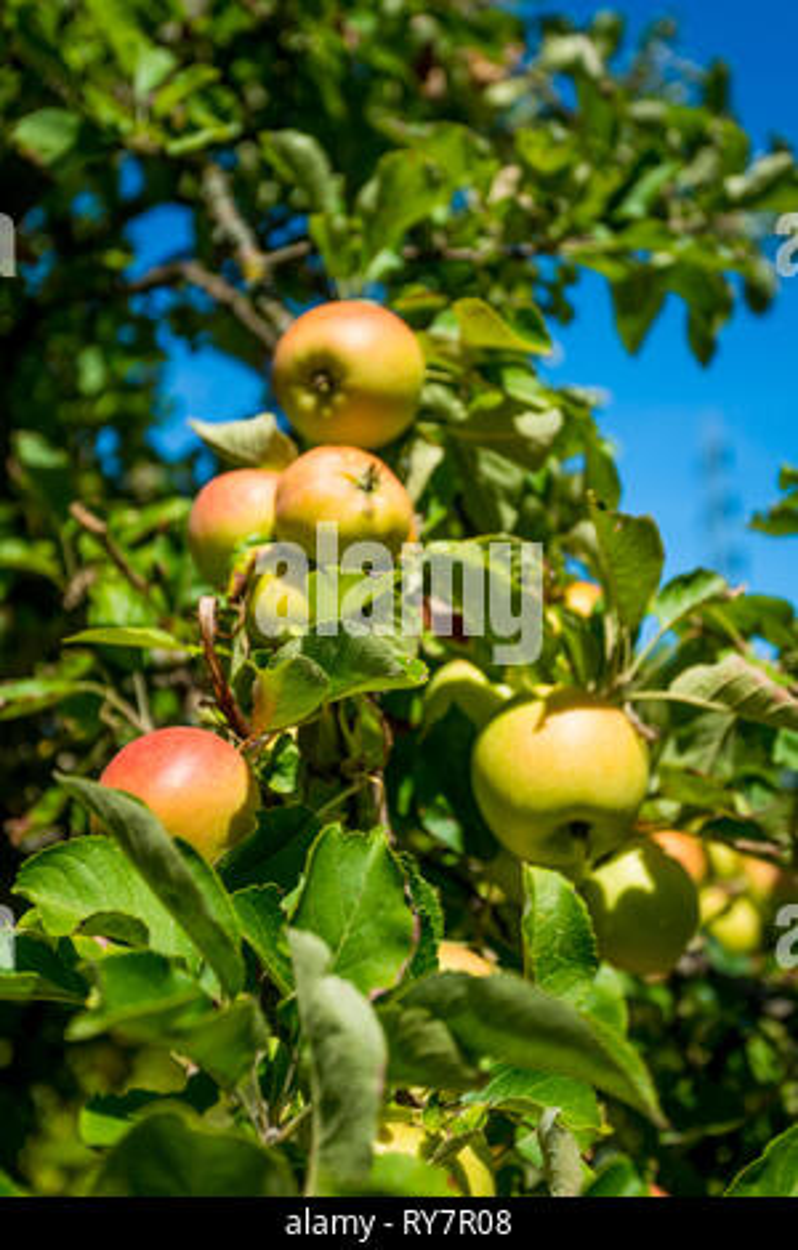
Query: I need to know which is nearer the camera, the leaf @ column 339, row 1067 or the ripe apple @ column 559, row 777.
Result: The leaf
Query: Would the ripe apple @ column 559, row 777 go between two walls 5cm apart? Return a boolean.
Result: False
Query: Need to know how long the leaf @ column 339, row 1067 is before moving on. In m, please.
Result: ~0.073m
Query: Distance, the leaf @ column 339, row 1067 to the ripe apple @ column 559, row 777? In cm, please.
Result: ~25.8cm
